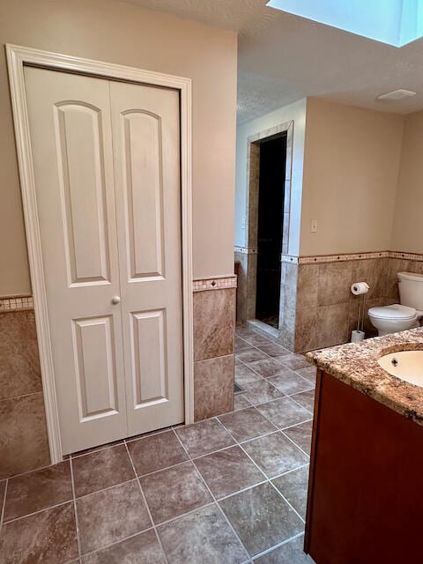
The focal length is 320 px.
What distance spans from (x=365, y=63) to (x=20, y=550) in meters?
3.26

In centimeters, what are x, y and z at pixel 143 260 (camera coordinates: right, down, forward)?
(-39, -12, 185)

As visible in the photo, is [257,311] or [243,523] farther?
[257,311]

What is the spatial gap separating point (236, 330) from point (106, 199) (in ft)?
8.35

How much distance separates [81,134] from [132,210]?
43 centimetres

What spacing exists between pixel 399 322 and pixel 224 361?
179cm

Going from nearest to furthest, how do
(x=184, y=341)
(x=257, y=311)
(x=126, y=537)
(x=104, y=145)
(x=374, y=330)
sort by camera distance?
(x=126, y=537)
(x=104, y=145)
(x=184, y=341)
(x=374, y=330)
(x=257, y=311)

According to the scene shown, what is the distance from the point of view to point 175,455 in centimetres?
187

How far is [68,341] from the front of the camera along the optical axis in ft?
5.74

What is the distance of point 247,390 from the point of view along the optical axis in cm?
257

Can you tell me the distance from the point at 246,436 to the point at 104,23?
93.6 inches

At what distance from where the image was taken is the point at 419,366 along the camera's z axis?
124 centimetres

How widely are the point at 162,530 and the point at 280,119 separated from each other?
3293 millimetres

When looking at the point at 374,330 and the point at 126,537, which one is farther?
the point at 374,330

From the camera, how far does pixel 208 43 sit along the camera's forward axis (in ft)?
5.87

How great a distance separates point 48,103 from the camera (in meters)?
1.53

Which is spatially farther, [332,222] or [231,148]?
[332,222]

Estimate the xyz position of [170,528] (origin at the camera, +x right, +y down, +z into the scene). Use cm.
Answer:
(-18, 109, 143)

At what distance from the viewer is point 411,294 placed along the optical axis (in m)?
3.18

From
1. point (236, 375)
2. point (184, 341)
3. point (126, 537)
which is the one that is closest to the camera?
point (126, 537)

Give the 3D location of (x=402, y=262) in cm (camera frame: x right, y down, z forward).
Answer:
(198, -21, 337)

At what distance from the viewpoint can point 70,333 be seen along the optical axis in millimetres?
1752

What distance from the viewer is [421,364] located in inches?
49.0
